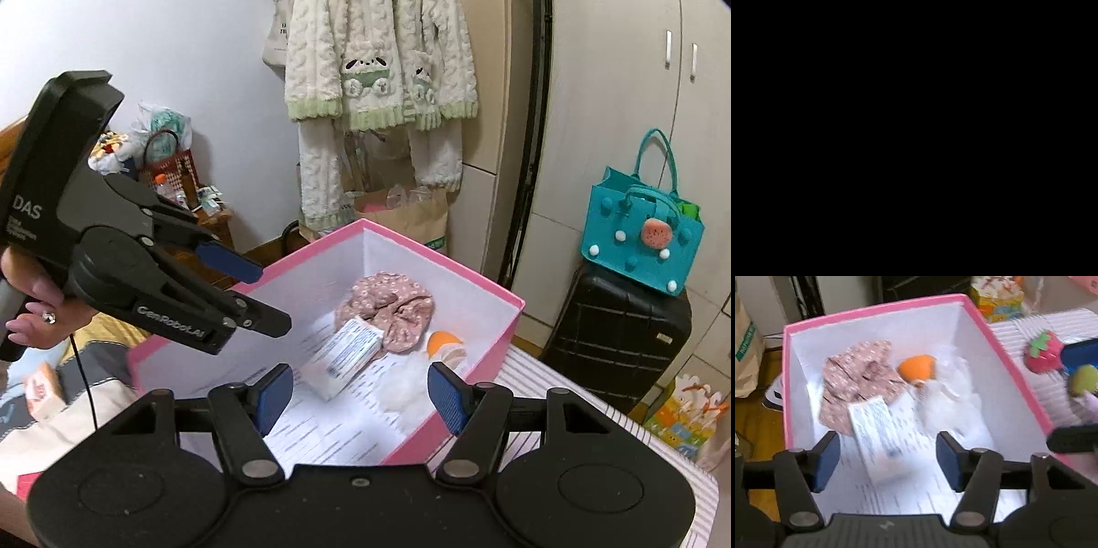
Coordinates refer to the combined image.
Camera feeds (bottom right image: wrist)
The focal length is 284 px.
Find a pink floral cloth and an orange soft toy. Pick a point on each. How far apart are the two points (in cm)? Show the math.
Pink floral cloth: pixel (855, 375), depth ≈ 30.4 cm
Orange soft toy: pixel (916, 368), depth ≈ 34.1 cm
Gap in the image plane ≈ 7.0 cm
Depth gap = 34.1 − 30.4 = 3.7 cm
Straight-line distance = √(gap in the image plane² + depth gap²) = √(7.0² + 3.7²) = 7.9 cm
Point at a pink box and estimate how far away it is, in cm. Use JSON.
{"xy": [875, 308], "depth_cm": 29.6}
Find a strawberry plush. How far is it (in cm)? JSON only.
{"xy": [1043, 357], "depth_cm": 35.1}
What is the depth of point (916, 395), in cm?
34.8
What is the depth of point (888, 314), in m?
0.304
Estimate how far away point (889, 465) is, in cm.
27.3
